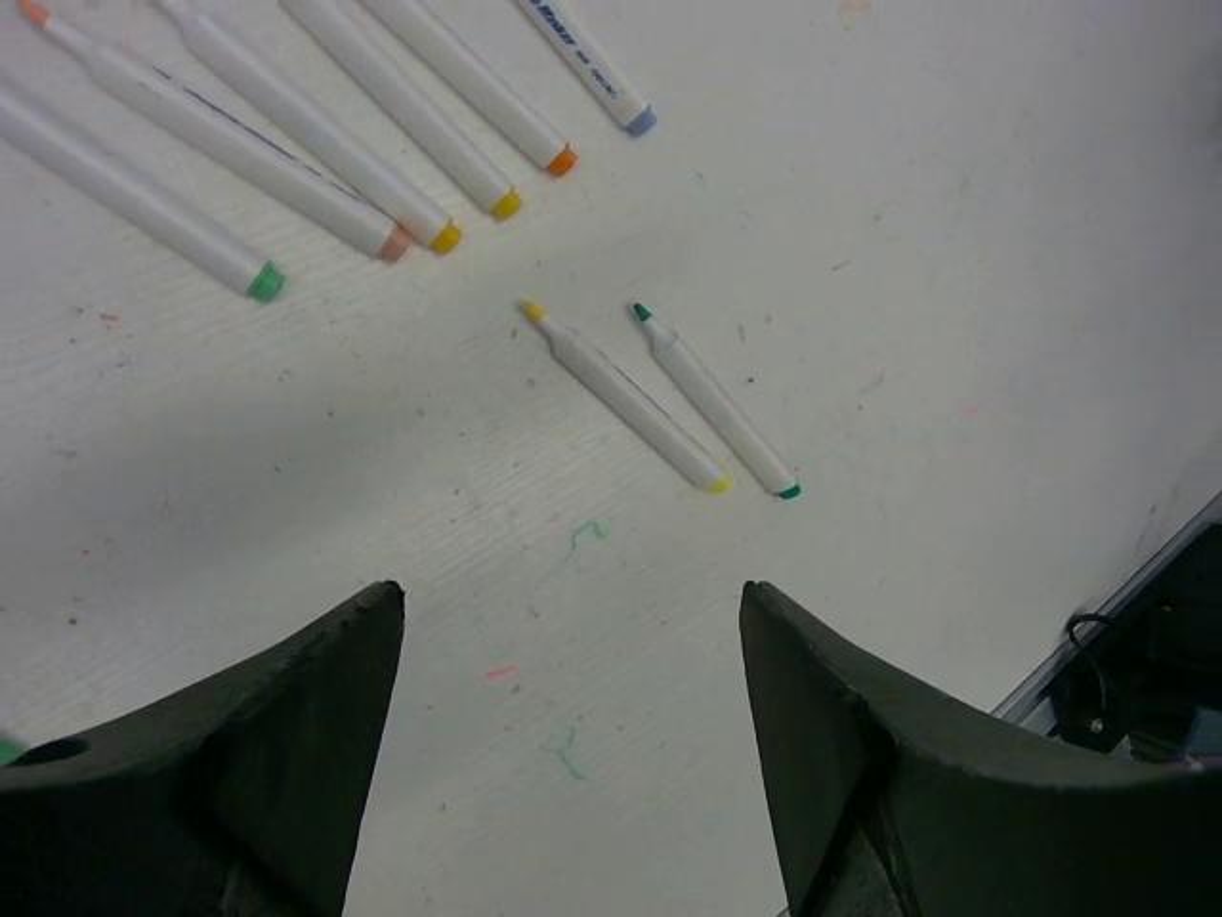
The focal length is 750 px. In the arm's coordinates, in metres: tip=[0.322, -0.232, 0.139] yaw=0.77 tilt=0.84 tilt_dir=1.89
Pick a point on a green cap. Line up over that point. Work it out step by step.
Green cap: at (264, 287)
Spot straight below the gripper: (436, 498)
Gap right in the image ≈ -0.053 m
Gap up in the image ≈ 0.068 m
Image right, in the arm's axes = (cos(yaw), sin(yaw)) = (cos(0.77), sin(0.77)) = (0.718, 0.696)
Image up, in the arm's axes = (-sin(yaw), cos(yaw)) = (-0.696, 0.718)
Move = gap right * image right + gap up * image up = -0.053 * (0.718, 0.696) + 0.068 * (-0.696, 0.718) = (-0.085, 0.012) m
New position = tip + move = (0.322, -0.232) + (-0.085, 0.012) = (0.237, -0.220) m
Distance to move = sqrt((-0.085)^2 + 0.012^2) = 0.086 m
Lined up before moving (within 0.02 m)? 0.086 >= 0.02, so no
